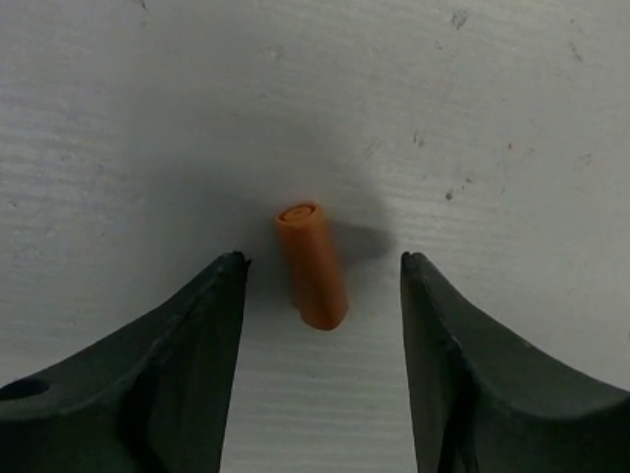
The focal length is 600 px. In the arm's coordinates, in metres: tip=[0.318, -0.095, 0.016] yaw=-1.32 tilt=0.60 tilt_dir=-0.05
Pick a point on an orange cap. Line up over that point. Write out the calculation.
Orange cap: pixel (313, 264)
Going straight down, the gripper lands at: (329, 263)
Error right in the picture ≈ -0.004 m
Error up in the picture ≈ 0.000 m
Picture right, in the arm's axes = (cos(yaw), sin(yaw)) = (cos(-1.32), sin(-1.32)) = (0.248, -0.969)
Picture up, in the arm's axes = (-sin(yaw), cos(yaw)) = (0.969, 0.248)
Move = error right × picture right + error up × picture up = -0.004 × (0.248, -0.969) + 0.000 × (0.969, 0.248) = (-0.001, 0.004) m
New position = tip + move = (0.318, -0.095) + (-0.001, 0.004) = (0.317, -0.091) m
Length of the move = √((-0.001)² + 0.004²) = 0.004 m
Lined up before moving (within 0.02 m)? 0.004 < 0.02, so yes
